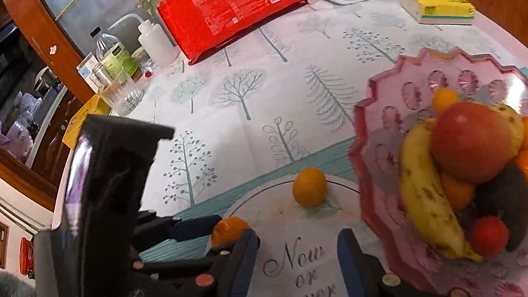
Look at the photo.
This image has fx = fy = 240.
Input: Camera's view: is rightward or leftward the way to push the red multipack so it ends up touching the yellow tissue pack?
Output: rightward
Input: Counting pixel columns from the left edge, does the yellow tissue pack come after the middle column?
Output: yes
Input: After swapping the smaller orange located at x=310, y=187 with the red multipack, is the red multipack on the right or left side of the smaller orange located at x=310, y=187, as seen by the camera?
Output: right
